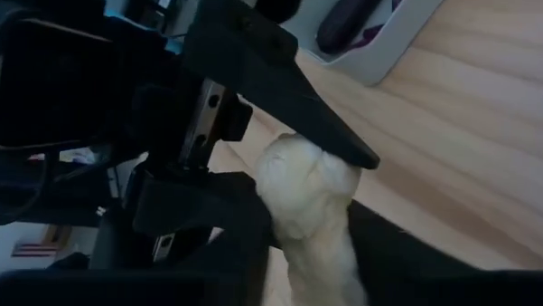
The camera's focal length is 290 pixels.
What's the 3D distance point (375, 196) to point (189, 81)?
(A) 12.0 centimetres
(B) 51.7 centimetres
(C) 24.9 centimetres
(C) 24.9 centimetres
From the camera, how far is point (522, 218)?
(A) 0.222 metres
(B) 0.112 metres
(A) 0.222 metres
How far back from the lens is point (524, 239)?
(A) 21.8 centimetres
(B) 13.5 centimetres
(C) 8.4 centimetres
(A) 21.8 centimetres
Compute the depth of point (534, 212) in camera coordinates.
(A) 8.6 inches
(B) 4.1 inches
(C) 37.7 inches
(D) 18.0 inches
(A) 8.6 inches
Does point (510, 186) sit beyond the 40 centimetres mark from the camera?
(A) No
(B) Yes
(A) No
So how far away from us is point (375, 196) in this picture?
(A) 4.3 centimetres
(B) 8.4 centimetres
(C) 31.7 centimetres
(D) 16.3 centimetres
(C) 31.7 centimetres
